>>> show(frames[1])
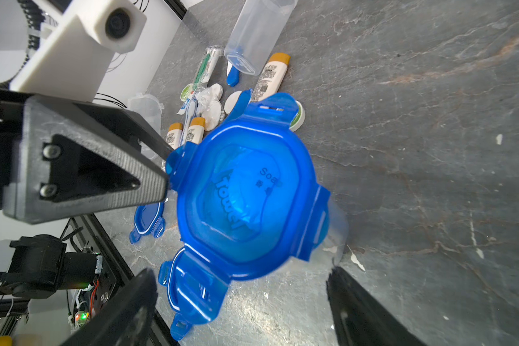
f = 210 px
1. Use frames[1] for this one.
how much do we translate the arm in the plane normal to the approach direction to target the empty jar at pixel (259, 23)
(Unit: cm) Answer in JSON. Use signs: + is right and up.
{"right_cm": 2.5, "up_cm": 12.4}
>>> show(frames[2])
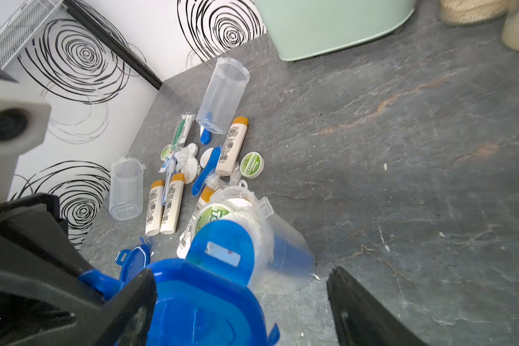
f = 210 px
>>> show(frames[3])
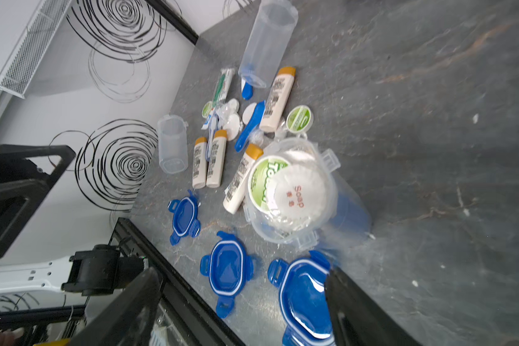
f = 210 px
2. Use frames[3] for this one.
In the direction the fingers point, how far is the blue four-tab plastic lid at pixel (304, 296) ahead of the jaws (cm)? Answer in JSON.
{"answer_cm": 9.7}
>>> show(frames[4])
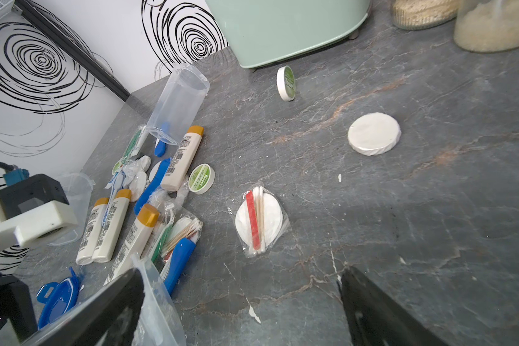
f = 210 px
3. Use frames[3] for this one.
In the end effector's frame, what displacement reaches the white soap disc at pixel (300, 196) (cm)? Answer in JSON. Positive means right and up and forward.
{"right_cm": 4.0, "up_cm": 0.0, "forward_cm": 5.9}
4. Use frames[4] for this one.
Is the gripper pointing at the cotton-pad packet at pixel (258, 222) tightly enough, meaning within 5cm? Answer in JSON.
{"answer": false}
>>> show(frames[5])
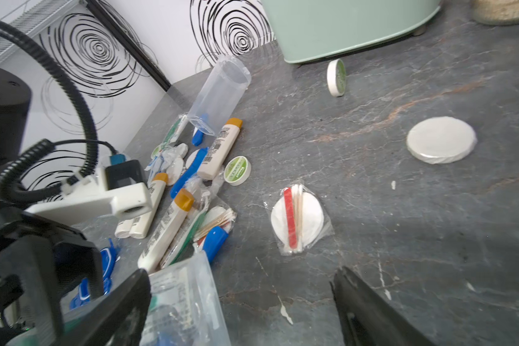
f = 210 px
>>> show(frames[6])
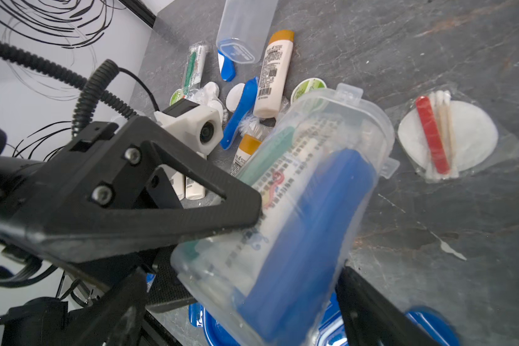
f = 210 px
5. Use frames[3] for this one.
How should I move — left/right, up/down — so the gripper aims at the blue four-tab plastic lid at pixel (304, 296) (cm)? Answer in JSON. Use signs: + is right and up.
{"right_cm": 7.5, "up_cm": -16.7}
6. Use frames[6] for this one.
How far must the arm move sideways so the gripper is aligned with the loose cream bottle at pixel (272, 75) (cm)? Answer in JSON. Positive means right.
{"right_cm": 3.7}
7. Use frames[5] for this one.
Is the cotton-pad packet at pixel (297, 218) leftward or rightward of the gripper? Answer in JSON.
{"answer": "right"}
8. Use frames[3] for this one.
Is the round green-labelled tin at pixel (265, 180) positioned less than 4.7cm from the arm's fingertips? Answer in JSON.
{"answer": false}
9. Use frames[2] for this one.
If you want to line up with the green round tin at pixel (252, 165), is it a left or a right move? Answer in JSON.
{"answer": "right"}
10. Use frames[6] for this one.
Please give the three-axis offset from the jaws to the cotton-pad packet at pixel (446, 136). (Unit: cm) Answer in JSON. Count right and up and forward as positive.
{"right_cm": 16.7, "up_cm": 2.8, "forward_cm": 9.9}
